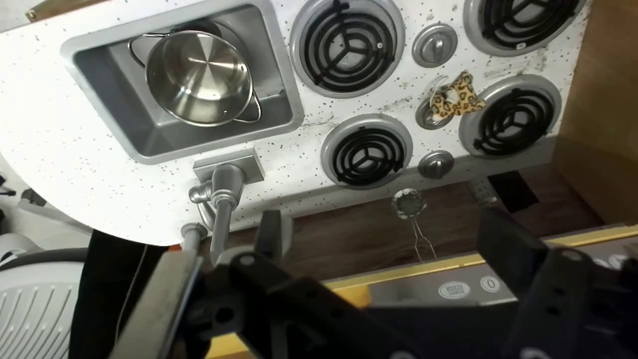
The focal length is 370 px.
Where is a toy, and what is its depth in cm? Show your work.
Location: (457, 97)
Opposite edges: (446, 84), (460, 115)
Size in the image = sqrt((460 - 446)^2 + (115 - 84)^2) = 34 px
Real size: about 4.7 cm
Distance from the camera = focal length * real size / size in the image = 370 * 4.7 / 34 = 51.1 cm
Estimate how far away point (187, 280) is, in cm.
10.2
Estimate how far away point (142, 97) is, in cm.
50.5
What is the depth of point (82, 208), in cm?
58.3
